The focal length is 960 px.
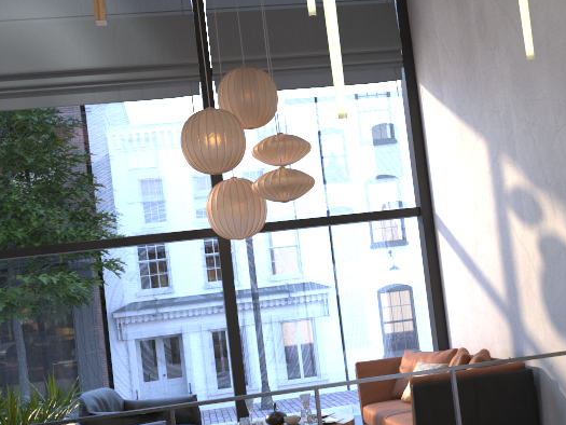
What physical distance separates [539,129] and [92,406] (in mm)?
3963

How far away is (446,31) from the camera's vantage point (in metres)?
7.52

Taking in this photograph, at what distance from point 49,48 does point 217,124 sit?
88.8 inches

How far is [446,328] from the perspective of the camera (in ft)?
27.5

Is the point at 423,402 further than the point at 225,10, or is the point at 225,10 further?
the point at 225,10

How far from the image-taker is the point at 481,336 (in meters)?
7.38

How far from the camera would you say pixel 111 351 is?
8.30 metres

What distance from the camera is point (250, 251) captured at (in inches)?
335

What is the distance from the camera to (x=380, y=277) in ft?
28.2

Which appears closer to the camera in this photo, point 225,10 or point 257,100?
point 257,100

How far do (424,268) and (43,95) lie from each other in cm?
361

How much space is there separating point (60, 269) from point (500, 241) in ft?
12.5

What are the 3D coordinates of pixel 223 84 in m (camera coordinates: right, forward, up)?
(-0.44, 7.32, 0.96)

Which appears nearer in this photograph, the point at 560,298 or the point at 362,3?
the point at 560,298

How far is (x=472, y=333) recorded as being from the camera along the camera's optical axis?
761 centimetres

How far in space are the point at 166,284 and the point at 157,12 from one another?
2.35 m

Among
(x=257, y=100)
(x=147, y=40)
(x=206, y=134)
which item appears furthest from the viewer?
(x=147, y=40)

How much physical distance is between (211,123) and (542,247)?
2466 mm

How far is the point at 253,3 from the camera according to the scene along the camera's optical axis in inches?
337

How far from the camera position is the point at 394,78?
8.62m

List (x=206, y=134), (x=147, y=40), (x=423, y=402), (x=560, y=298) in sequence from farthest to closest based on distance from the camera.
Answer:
(x=147, y=40)
(x=206, y=134)
(x=423, y=402)
(x=560, y=298)

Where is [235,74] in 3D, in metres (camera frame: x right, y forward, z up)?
(-0.35, 7.29, 1.03)

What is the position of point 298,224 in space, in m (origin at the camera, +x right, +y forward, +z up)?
(0.14, 8.41, -0.11)
